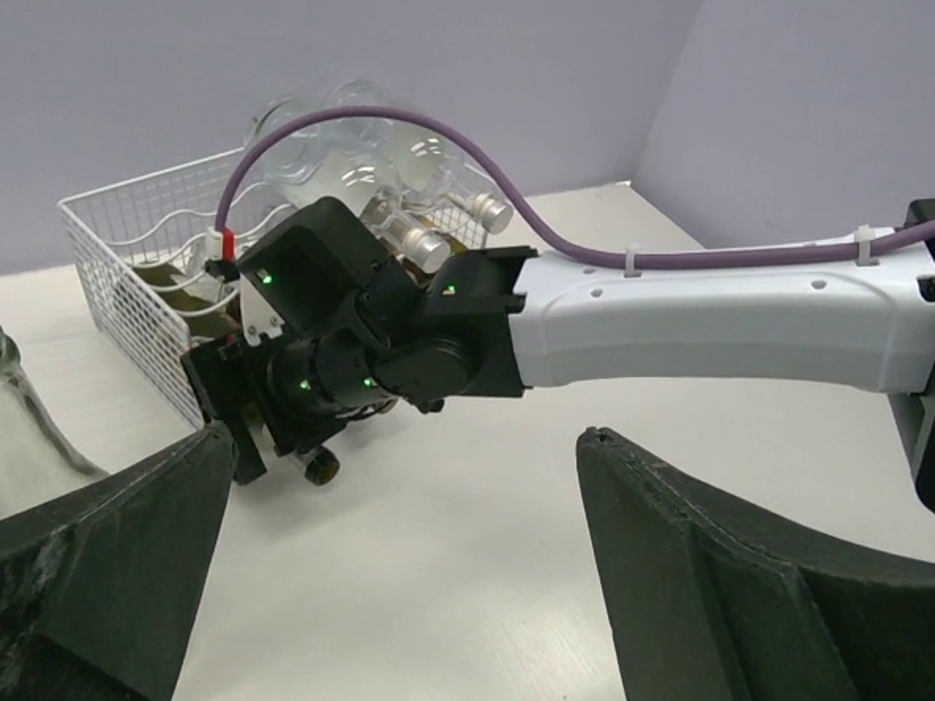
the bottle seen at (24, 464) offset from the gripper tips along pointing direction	5 cm
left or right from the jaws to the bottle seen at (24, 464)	left
